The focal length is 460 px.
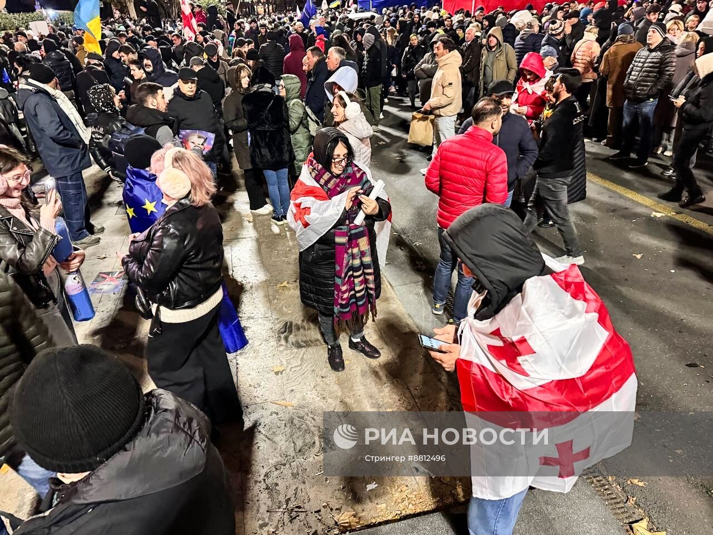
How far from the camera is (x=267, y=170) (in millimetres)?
6465

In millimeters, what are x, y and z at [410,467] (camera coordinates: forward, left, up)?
(3213, -374, -1393)

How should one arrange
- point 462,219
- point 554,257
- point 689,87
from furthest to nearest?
point 689,87
point 554,257
point 462,219

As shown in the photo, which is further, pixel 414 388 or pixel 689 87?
pixel 689 87

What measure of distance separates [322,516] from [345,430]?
688 mm

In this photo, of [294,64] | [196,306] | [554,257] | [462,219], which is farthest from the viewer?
[294,64]

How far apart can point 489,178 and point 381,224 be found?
39.2 inches

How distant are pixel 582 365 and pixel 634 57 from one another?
8266 millimetres

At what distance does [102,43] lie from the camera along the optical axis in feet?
52.2

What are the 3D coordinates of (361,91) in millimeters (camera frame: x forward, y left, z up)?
(10969, -126, 4173)

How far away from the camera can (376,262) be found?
12.6 ft

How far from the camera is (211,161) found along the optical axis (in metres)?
6.63

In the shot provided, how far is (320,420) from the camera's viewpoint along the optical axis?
360 centimetres

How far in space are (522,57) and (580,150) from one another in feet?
22.8

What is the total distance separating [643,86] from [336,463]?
7729 mm

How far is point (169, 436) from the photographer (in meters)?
1.45

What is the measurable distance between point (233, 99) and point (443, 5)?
1735 cm

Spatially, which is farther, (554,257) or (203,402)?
(554,257)

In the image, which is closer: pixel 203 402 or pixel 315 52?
pixel 203 402

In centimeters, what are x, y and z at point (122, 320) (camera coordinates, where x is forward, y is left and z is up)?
(489, 248, -56)

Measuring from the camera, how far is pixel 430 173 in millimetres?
4270

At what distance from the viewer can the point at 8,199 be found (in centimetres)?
285

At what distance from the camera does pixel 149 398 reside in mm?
1591
